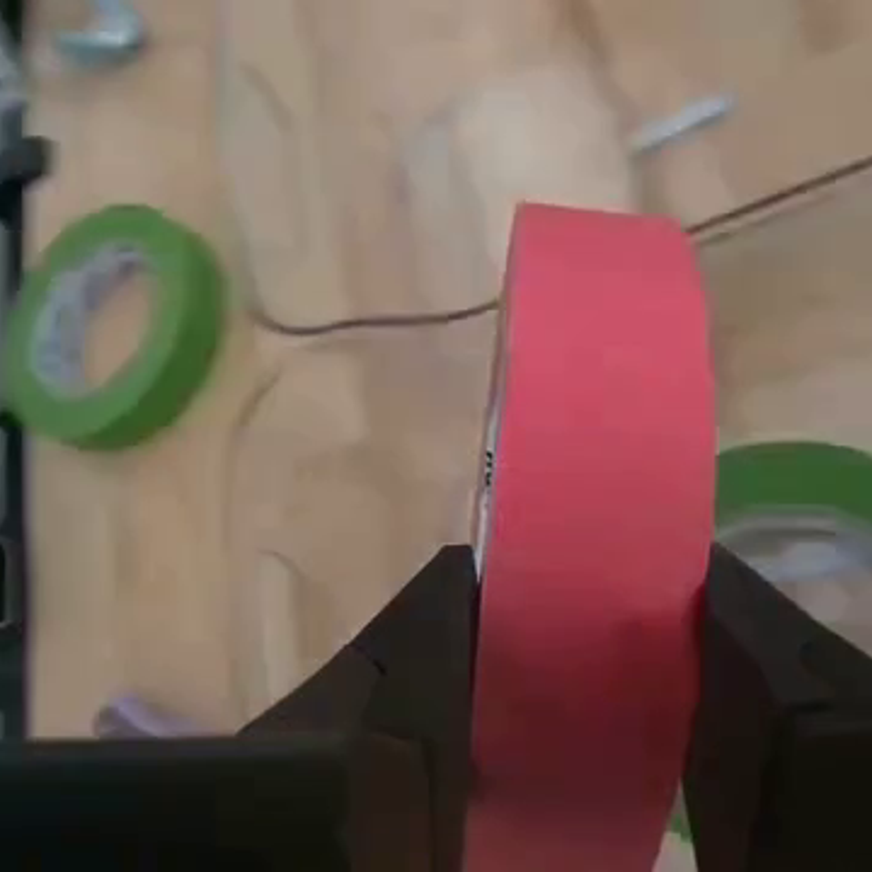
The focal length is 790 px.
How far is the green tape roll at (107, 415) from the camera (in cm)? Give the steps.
True span ~ 11.9 cm
Edges: (77, 443), (154, 211)
Apparent span = sqrt((154 - 77)**2 + (443 - 211)**2) = 244 px
Depth = focal length * true span / apparent span = 790 * 11.9 / 244 = 38.5 cm
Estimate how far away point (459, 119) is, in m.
0.356
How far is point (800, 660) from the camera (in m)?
0.071
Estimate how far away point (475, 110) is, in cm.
35.2
